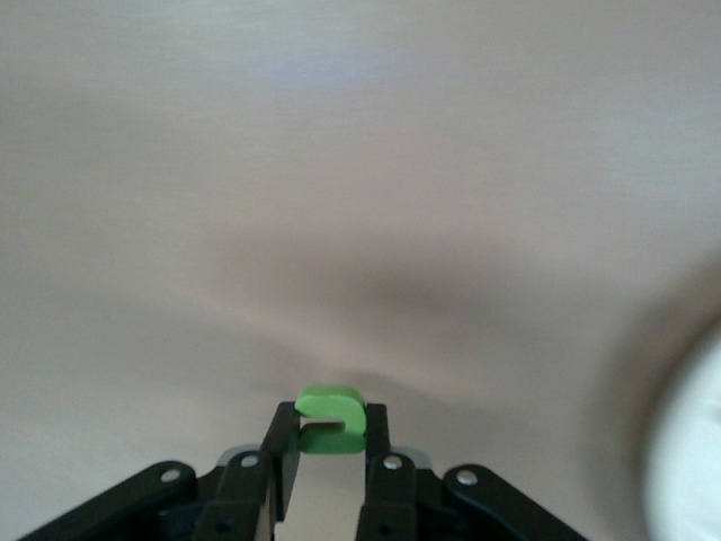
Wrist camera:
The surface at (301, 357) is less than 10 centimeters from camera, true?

No

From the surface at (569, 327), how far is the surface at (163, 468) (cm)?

16.3 centimeters

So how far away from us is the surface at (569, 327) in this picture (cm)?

18.9 centimeters

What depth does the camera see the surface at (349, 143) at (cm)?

16.8 centimeters

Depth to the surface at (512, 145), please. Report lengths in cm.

16.8 centimeters

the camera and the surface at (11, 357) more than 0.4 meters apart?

No

